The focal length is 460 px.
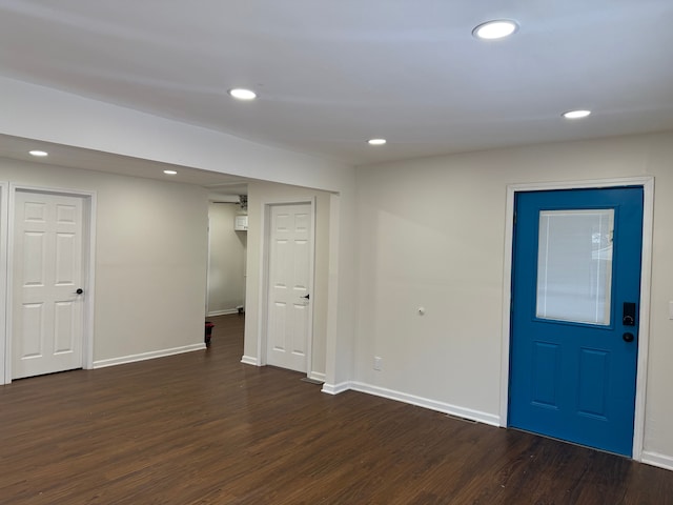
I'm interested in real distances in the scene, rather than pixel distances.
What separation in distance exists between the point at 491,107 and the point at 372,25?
1.30 m

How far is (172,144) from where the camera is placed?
3.26m

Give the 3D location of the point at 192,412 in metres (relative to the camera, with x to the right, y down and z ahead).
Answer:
(-1.32, 1.47, 4.21)

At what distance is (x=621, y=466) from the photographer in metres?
3.35

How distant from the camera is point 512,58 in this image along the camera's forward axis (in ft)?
6.93

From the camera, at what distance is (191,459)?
3.32 meters

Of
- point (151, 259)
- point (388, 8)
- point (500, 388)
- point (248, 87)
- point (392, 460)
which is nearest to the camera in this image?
point (388, 8)

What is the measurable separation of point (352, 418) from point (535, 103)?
3.00 m

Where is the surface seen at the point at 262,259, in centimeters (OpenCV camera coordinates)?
(-94, 9, 582)

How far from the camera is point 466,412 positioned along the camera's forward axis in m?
4.25

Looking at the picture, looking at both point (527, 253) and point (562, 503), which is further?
point (527, 253)

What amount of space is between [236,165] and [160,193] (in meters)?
2.95

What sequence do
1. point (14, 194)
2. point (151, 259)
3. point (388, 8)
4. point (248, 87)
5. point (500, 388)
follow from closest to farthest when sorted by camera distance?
point (388, 8)
point (248, 87)
point (500, 388)
point (14, 194)
point (151, 259)

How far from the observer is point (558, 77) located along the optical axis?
233cm

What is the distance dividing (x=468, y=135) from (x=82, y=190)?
4452 mm

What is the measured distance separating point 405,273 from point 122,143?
2.83 meters

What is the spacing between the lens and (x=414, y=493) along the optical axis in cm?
294

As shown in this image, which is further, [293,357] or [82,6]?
[293,357]

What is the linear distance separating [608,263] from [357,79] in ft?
8.46

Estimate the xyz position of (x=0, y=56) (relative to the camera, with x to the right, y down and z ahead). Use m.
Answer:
(-1.60, -0.94, 2.19)

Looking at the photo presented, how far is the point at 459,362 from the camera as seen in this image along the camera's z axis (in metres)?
4.31

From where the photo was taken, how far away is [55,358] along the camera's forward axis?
530 cm

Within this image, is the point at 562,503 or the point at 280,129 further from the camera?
the point at 280,129
